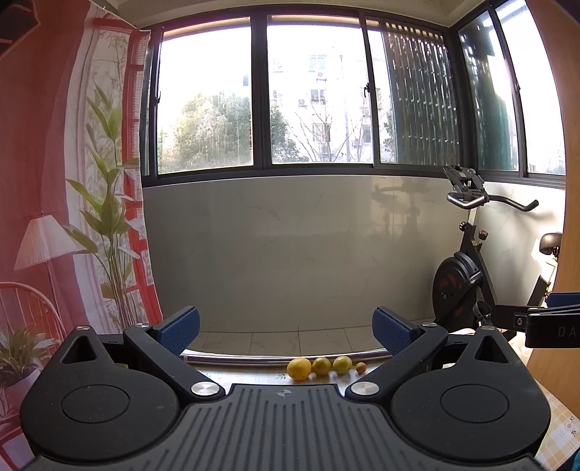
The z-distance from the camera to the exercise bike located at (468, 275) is 118 centimeters.
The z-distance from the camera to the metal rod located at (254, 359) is 65 centimeters.
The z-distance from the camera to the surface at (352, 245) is 160 centimeters.
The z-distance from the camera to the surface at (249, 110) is 158 centimeters.
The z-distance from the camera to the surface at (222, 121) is 160 centimeters.
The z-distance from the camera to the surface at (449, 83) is 153 centimeters.
